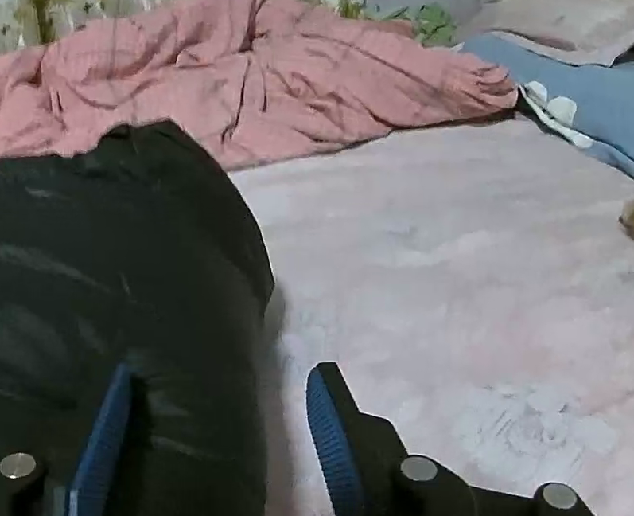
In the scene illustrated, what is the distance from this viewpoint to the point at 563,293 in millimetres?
296

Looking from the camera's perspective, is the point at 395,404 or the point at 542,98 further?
the point at 542,98

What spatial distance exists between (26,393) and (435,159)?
0.487 metres

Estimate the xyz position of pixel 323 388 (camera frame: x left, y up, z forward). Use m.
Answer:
(-0.002, -0.029, 0.108)

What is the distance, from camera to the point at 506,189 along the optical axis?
0.444 metres

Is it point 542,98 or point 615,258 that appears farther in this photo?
point 542,98

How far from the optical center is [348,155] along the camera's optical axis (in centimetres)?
53.7

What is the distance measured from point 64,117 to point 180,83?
176 mm

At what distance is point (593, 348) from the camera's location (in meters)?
0.246

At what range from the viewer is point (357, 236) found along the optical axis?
383 millimetres

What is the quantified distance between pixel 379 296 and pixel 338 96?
0.336m

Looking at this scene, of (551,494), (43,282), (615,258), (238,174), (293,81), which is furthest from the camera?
(293,81)

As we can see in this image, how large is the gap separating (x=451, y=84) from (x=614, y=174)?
0.229 meters

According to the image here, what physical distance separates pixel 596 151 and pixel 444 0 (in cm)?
99.6

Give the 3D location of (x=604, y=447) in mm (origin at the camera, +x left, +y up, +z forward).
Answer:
(-136, -85, 185)

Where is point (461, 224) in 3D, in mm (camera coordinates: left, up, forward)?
(-120, 27, 392)

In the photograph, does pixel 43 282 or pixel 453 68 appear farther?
pixel 453 68

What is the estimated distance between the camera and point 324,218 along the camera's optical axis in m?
0.414

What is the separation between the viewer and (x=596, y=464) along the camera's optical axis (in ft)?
0.584

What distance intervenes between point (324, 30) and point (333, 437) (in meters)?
0.625

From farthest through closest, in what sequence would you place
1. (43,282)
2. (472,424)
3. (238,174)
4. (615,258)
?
(238,174), (615,258), (472,424), (43,282)

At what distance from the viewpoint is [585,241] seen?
352mm

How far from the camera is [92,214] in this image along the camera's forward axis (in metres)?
0.146
